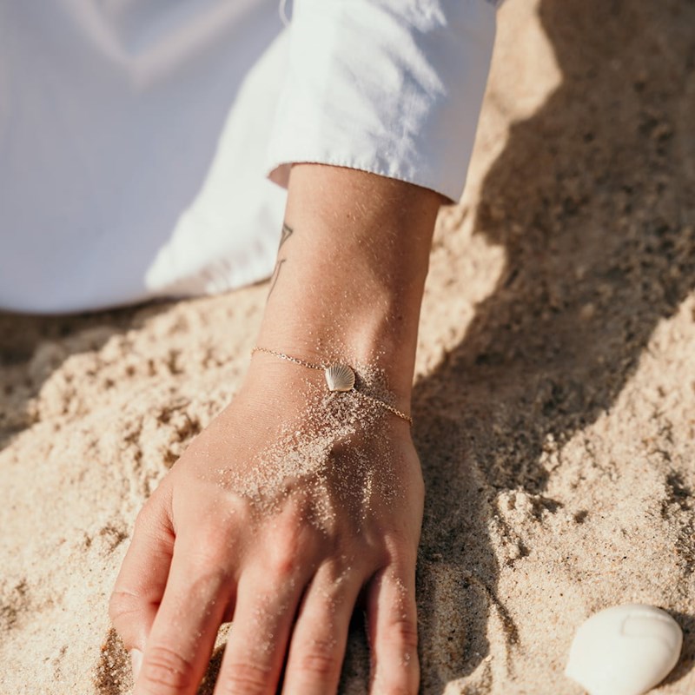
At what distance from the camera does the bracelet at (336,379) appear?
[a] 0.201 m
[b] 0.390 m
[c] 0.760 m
b
